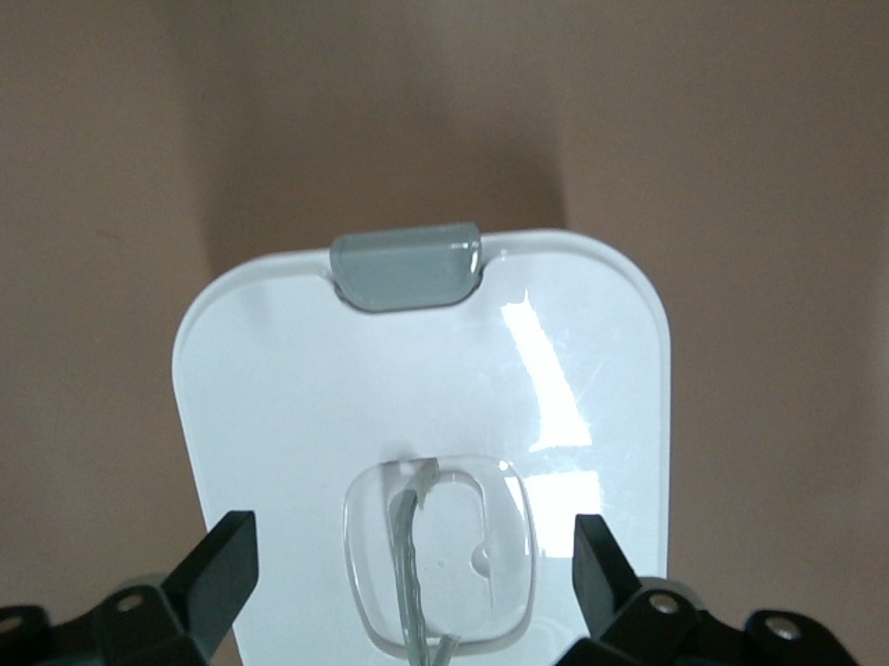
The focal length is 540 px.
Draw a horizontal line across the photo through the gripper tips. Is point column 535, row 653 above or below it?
below
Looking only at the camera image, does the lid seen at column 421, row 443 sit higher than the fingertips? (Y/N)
Y
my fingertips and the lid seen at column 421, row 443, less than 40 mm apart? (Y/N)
N
